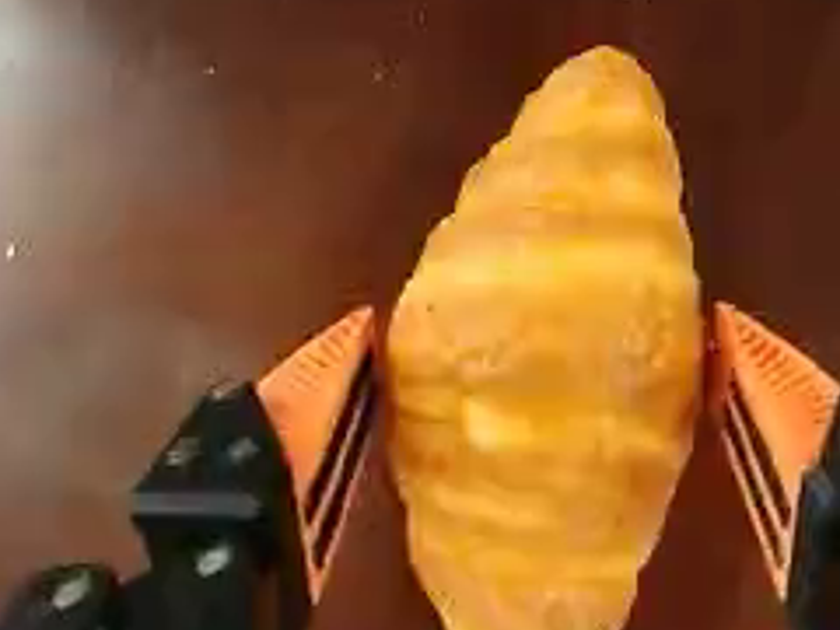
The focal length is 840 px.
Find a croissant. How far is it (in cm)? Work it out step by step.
Position in the image: (547, 355)
Opposite edges: (394, 395), (698, 383)
Size in the image = √((698 - 394)² + (395 - 383)²) = 304 px
Actual size ≈ 6.2 cm
Depth = focal length × actual size / size in the image = 840 × 6.2 / 304 = 17.1 cm
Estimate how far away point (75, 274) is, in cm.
20.8
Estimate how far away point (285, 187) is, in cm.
21.2
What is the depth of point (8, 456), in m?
0.199
